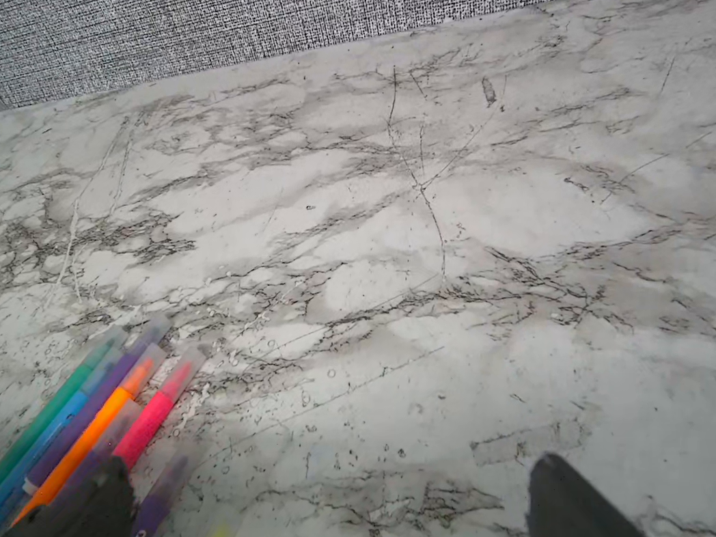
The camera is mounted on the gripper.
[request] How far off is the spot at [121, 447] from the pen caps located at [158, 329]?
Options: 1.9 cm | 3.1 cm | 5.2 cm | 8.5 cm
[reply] 8.5 cm
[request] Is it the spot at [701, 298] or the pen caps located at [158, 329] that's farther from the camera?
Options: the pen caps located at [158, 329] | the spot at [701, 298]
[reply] the pen caps located at [158, 329]
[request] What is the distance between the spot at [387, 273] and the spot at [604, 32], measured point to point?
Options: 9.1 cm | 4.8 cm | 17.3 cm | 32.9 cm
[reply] 32.9 cm
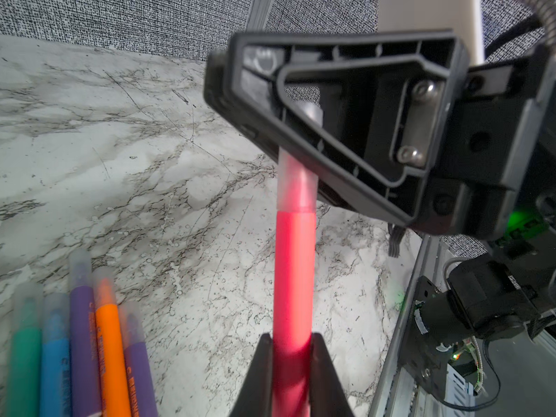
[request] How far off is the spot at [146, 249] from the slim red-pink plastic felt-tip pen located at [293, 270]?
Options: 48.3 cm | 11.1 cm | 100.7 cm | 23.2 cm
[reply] 23.2 cm
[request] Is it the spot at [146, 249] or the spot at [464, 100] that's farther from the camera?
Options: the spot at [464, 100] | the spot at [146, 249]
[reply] the spot at [146, 249]
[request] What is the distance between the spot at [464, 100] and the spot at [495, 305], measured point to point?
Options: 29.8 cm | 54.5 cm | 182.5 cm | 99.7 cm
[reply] 29.8 cm
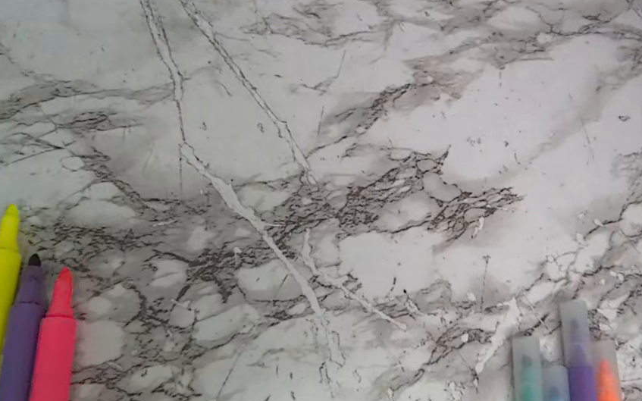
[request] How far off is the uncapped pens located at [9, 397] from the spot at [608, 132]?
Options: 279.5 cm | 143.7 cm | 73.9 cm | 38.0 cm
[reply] 38.0 cm
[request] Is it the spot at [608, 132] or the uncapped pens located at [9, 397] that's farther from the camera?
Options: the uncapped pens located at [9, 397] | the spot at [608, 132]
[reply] the spot at [608, 132]
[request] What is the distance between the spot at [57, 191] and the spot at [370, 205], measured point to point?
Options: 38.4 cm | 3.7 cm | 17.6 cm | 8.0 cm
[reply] 17.6 cm
